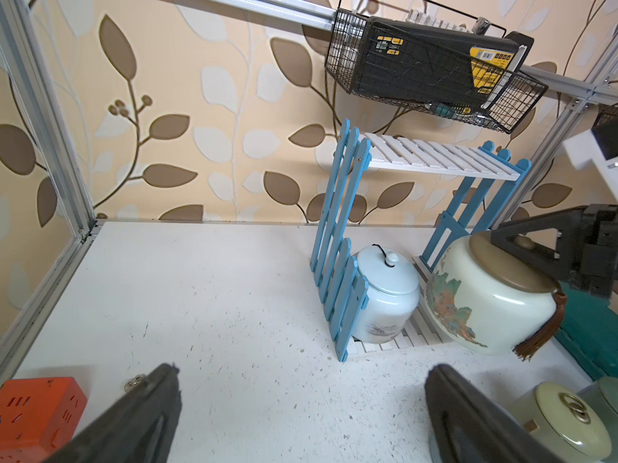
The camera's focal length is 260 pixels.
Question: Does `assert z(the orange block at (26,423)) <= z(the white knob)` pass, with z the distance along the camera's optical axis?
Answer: yes

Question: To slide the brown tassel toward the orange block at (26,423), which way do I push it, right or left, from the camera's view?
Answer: left

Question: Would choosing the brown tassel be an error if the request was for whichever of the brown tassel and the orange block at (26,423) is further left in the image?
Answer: yes

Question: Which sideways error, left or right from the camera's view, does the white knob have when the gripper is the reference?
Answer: right

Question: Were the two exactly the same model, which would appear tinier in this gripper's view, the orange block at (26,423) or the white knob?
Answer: the white knob

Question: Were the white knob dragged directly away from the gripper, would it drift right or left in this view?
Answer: right

